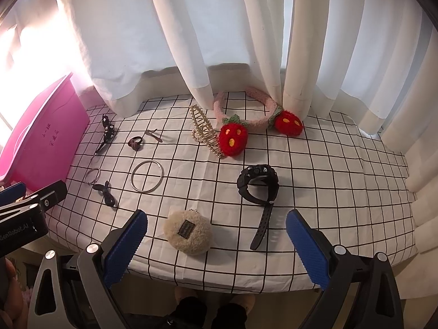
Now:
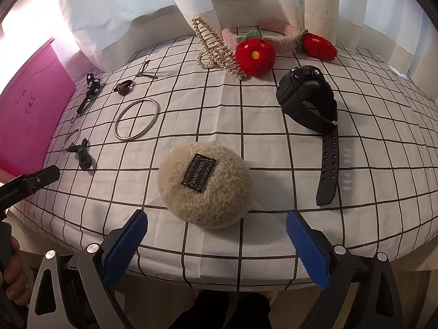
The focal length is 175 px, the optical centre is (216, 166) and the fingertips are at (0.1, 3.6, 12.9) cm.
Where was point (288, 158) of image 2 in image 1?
[238, 220]
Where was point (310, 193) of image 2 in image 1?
[247, 241]
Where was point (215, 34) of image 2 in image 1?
[205, 119]
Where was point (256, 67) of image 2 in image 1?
[231, 152]
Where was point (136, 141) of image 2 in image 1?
[148, 195]
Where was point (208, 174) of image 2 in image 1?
[190, 231]
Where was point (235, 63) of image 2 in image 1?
[217, 145]
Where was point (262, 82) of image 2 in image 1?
[234, 161]
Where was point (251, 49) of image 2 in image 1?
[230, 136]
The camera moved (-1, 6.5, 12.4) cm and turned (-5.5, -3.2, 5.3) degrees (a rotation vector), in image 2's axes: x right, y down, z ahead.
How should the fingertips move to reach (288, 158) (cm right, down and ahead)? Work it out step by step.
Match in image 1: (238, 220)
Lens distortion: too large to triangulate
Depth ≈ 15.6 cm
Right of the camera ≈ 6.8 cm
Down from the camera ≈ -0.8 cm
From the fingertips = (right, down, depth) - fingertips = (6.8, -0.8, 15.6) - (0.1, 3.6, 12.9) = (6.7, -4.4, 2.7) cm
Between the fingers? no
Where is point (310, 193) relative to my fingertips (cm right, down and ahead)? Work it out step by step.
Match in image 1: (247, 241)
Lens distortion: too large to triangulate
Depth ≈ 13.9 cm
Right of the camera ≈ 8.4 cm
Down from the camera ≈ 2.3 cm
From the fingertips = (right, down, depth) - fingertips = (8.4, 2.3, 13.9) - (0.1, 3.6, 12.9) = (8.3, -1.3, 1.0) cm
Between the fingers? no
